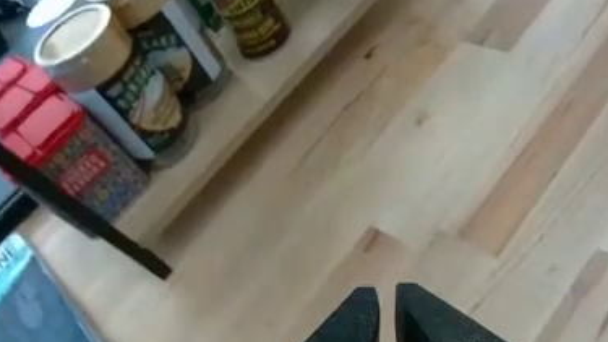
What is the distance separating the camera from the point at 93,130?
1.208ft

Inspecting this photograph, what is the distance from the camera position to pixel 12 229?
1.693 ft

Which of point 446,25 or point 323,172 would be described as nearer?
point 323,172

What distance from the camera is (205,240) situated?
41.7 centimetres

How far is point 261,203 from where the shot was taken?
16.43 inches

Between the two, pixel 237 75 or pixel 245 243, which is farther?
pixel 237 75

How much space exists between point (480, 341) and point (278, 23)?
404 millimetres

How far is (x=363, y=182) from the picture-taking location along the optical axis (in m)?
0.391

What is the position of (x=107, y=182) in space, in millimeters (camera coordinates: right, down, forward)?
(-141, 9, 387)

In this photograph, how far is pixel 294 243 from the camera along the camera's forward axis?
38.1 centimetres

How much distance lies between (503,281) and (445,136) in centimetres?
12.5

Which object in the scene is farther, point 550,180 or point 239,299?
point 239,299

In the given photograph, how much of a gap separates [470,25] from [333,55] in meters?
0.125

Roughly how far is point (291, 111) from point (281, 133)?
2.6cm

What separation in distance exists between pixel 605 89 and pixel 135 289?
378 mm

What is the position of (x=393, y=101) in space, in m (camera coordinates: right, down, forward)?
(0.073, -0.056, 0.432)

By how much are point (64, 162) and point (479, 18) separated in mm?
347

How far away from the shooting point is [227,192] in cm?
44.0

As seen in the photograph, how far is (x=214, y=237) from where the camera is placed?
1.361 ft

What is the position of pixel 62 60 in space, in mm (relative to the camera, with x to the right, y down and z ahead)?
(-149, -67, 339)

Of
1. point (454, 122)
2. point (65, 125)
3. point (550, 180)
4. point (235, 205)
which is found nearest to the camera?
point (550, 180)

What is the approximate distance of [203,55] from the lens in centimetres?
42.6

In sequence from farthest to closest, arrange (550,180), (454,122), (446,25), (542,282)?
1. (446,25)
2. (454,122)
3. (550,180)
4. (542,282)
